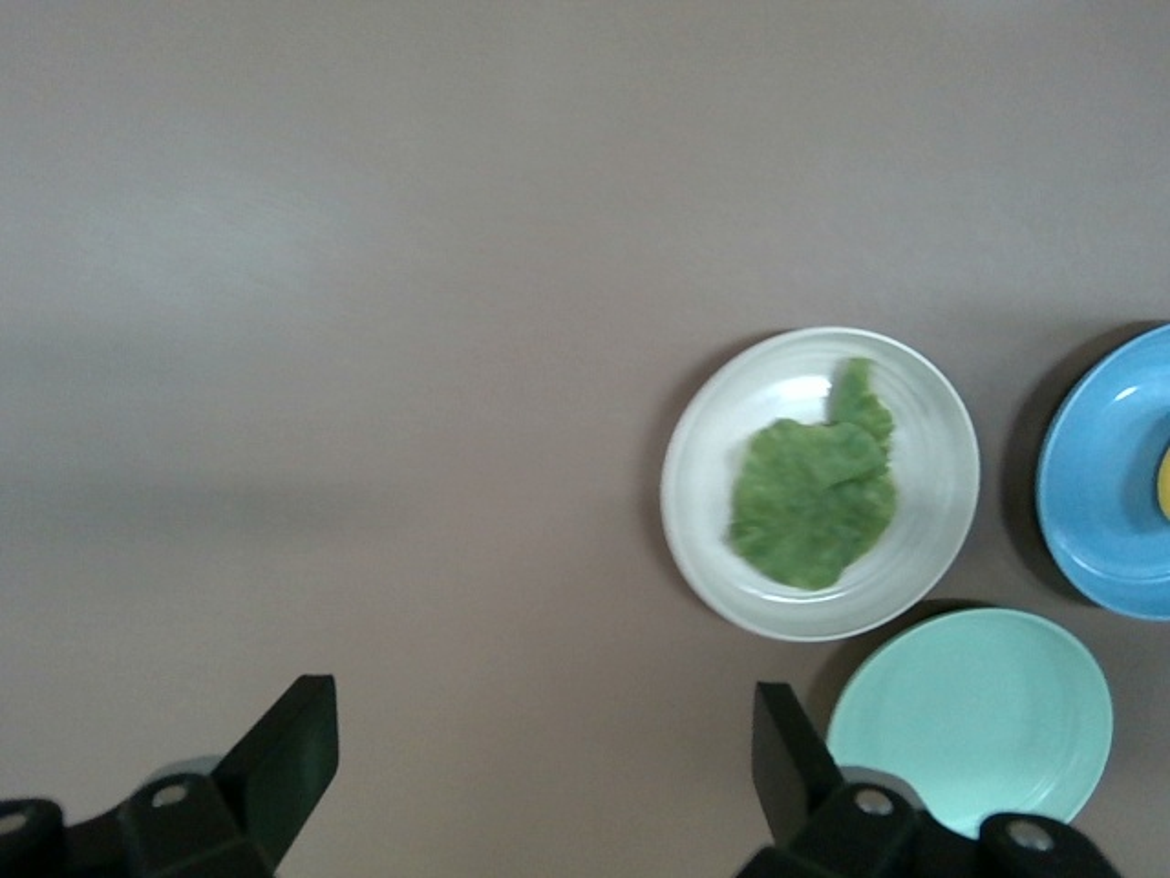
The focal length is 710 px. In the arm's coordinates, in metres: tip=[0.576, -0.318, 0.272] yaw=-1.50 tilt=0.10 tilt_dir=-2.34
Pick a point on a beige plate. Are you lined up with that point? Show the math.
Beige plate: at (704, 496)
Going straight down, the gripper lands at: (544, 474)
Offset right in the image ≈ 0.097 m
Offset up in the image ≈ -0.013 m
Image right, in the arm's axes = (cos(yaw), sin(yaw)) = (cos(-1.50), sin(-1.50)) = (0.071, -0.997)
Image up, in the arm's axes = (-sin(yaw), cos(yaw)) = (0.997, 0.071)
Move = offset right * image right + offset up * image up = 0.097 * (0.071, -0.997) + (-0.013) * (0.997, 0.071) = (-0.006, -0.098) m
Goal = tip + move = (0.576, -0.318) + (-0.006, -0.098) = (0.570, -0.416) m
Length of the move = sqrt((-0.006)^2 + (-0.098)^2) = 0.098 m
Lined up (within 0.02 m)? 0.098 >= 0.02, so no
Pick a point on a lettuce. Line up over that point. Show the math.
Lettuce: at (814, 491)
Going straight down, the gripper lands at: (544, 474)
Offset right in the image ≈ 0.166 m
Offset up in the image ≈ -0.012 m
Image right, in the arm's axes = (cos(yaw), sin(yaw)) = (cos(-1.50), sin(-1.50)) = (0.071, -0.997)
Image up, in the arm's axes = (-sin(yaw), cos(yaw)) = (0.997, 0.071)
Move = offset right * image right + offset up * image up = 0.166 * (0.071, -0.997) + (-0.012) * (0.997, 0.071) = (0.000, -0.166) m
Goal = tip + move = (0.576, -0.318) + (0.000, -0.166) = (0.576, -0.484) m
Length of the move = sqrt(0.000^2 + (-0.166)^2) = 0.166 m
Already lined up (within 0.02 m)? 0.166 >= 0.02, so no
